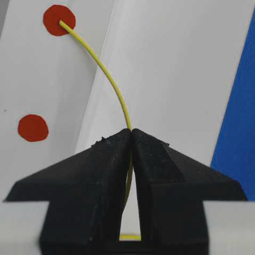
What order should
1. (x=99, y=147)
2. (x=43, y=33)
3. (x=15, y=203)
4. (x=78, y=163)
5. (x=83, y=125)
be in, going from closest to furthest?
(x=15, y=203) < (x=78, y=163) < (x=99, y=147) < (x=43, y=33) < (x=83, y=125)

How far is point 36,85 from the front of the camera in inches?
7.36

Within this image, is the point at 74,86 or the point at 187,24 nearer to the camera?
the point at 74,86

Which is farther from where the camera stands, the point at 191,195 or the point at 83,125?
the point at 83,125

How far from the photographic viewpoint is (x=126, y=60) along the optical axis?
214 millimetres

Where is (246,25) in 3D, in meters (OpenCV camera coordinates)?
(0.078, -0.067, 0.221)

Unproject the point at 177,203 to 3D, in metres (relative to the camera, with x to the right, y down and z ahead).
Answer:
(0.010, 0.016, 0.071)

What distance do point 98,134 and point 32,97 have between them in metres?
0.050

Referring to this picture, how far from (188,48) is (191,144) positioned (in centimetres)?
6.3

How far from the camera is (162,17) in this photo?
21.4 cm

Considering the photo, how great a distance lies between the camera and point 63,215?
6.6 cm

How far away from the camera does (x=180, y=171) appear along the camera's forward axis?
8.9 cm

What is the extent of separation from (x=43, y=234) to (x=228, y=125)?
0.188 meters

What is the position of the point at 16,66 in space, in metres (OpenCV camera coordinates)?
(-0.060, -0.033, 0.184)

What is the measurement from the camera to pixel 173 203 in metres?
0.070

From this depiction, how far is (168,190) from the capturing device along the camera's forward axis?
0.074 m

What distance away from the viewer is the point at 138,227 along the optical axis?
0.226 meters

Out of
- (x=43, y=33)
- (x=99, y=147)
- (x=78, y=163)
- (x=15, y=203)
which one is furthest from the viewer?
(x=43, y=33)

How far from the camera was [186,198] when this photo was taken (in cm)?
7.1

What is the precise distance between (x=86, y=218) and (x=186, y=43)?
0.573 feet

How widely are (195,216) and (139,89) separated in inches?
6.15

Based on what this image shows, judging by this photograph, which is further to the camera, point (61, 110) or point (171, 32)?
point (171, 32)
